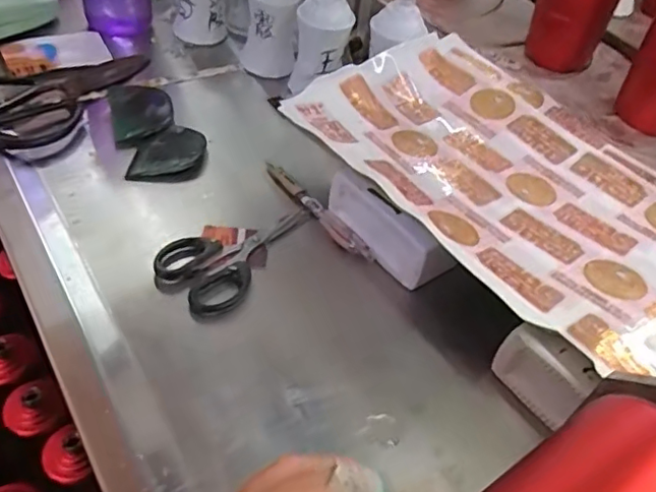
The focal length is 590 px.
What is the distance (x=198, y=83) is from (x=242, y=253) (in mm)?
251

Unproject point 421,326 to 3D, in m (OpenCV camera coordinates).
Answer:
(0.069, 0.060, 0.440)

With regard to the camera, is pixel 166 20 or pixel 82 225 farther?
pixel 166 20

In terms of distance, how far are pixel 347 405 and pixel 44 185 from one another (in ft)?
0.980

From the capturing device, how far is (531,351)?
372 mm

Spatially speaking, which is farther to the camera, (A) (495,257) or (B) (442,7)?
(B) (442,7)

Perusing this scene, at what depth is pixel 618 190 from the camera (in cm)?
47.9

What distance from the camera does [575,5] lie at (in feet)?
2.046

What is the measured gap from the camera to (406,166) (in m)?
0.481

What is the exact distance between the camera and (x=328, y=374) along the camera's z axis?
398mm

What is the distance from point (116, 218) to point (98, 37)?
26.3cm

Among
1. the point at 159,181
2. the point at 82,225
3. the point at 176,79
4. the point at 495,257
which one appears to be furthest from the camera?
the point at 176,79

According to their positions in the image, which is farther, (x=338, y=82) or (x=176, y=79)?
(x=176, y=79)

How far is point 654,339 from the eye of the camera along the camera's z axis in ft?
1.199

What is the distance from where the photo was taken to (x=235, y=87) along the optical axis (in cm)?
62.6

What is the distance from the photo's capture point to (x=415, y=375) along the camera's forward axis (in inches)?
16.13

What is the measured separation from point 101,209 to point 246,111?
7.78 inches

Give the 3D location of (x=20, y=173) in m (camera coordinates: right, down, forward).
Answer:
(-0.251, -0.059, 0.490)

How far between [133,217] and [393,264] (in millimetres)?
206

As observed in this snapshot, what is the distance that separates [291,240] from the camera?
1.568ft

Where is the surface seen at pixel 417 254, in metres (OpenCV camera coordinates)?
(0.064, 0.006, 0.425)

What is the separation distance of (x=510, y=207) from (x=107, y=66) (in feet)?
1.368

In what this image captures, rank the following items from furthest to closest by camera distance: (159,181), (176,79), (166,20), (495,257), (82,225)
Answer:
1. (166,20)
2. (176,79)
3. (159,181)
4. (82,225)
5. (495,257)
